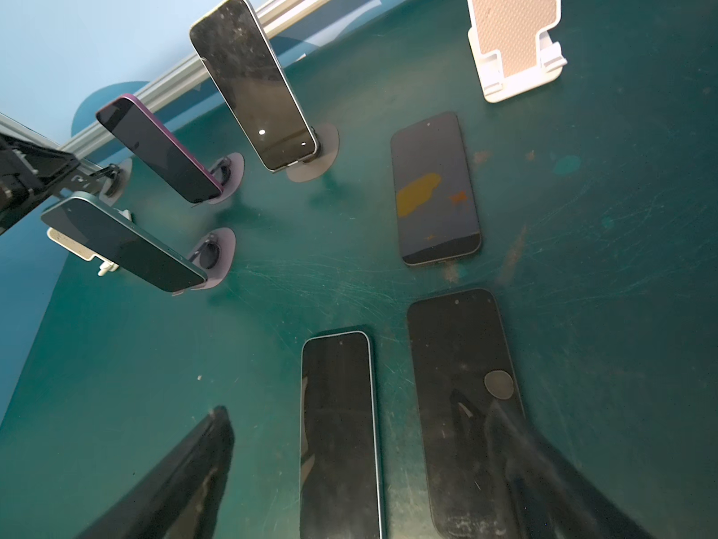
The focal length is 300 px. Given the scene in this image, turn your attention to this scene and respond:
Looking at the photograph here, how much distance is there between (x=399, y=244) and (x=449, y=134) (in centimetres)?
11.4

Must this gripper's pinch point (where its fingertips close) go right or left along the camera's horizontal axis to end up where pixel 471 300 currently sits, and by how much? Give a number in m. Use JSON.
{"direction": "right", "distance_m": 0.089}

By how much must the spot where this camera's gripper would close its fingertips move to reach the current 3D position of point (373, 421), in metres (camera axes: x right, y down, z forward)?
(0.014, 0.067, 0.148)

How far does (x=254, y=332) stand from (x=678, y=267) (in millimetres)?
353

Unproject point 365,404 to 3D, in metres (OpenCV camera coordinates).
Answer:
(0.005, 0.101, 0.253)

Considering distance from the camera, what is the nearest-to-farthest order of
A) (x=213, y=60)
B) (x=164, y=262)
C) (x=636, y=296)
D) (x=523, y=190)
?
(x=636, y=296)
(x=523, y=190)
(x=213, y=60)
(x=164, y=262)

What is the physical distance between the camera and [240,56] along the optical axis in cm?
27.7

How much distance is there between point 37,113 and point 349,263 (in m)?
0.762

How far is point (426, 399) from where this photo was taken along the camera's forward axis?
0.764ft

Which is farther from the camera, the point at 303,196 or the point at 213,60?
the point at 303,196

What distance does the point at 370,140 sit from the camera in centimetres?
34.6

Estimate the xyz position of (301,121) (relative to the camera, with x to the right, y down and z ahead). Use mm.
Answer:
(-60, -147, 308)

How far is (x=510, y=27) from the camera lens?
246 mm

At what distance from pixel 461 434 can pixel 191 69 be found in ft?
1.892

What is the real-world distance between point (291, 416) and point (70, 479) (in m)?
0.353

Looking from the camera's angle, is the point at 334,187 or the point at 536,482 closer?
the point at 536,482

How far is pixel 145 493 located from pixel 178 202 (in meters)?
0.535

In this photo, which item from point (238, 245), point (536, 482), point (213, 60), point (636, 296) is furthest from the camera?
point (238, 245)

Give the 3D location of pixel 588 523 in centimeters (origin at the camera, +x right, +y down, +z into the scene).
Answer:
(4.2, 4.4, 6.0)

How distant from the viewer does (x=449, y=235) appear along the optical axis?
0.866 feet

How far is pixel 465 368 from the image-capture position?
8.88 inches

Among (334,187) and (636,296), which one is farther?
(334,187)

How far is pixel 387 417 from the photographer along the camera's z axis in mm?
247

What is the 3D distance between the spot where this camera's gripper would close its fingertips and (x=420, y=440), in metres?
0.161

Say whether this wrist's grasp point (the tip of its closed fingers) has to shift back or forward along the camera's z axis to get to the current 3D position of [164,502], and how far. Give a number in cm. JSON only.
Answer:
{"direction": "back", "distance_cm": 3.2}

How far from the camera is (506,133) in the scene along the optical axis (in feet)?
0.894

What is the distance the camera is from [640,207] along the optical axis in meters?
0.211
